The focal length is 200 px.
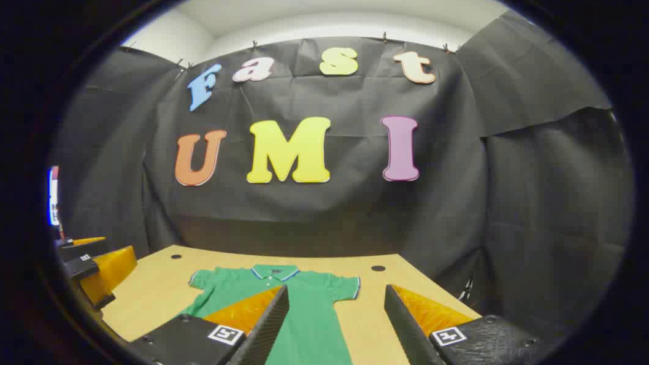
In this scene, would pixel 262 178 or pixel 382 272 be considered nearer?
pixel 382 272

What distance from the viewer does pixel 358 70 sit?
84.6 centimetres

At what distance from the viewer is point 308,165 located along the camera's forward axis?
0.78 m

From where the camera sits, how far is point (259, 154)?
31.33 inches

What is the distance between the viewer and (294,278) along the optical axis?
569 mm

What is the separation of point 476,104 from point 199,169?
138.2 centimetres

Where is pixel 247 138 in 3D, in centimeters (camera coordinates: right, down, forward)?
(-34.3, -22.5, 81.3)

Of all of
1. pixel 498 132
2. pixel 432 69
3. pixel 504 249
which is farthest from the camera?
pixel 432 69

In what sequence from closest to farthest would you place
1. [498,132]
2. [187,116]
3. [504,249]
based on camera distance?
[504,249] < [498,132] < [187,116]

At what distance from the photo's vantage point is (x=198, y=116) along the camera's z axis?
2.791ft

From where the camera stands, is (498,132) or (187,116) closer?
(498,132)

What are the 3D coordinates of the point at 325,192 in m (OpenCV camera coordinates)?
(0.003, 0.043, 0.765)

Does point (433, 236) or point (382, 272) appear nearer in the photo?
point (382, 272)

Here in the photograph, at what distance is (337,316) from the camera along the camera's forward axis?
0.36 meters

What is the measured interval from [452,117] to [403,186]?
1.510ft

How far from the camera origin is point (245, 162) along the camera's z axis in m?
0.79

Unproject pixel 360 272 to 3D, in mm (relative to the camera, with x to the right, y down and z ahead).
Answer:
(124, 358, 620)

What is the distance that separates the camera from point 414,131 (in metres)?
0.75

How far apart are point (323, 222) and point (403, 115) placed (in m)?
0.62

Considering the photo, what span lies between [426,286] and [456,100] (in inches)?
36.47

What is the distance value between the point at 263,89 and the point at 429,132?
81.4 centimetres

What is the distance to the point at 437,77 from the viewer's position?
0.74 m

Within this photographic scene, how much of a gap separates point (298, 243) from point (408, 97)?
0.89 m
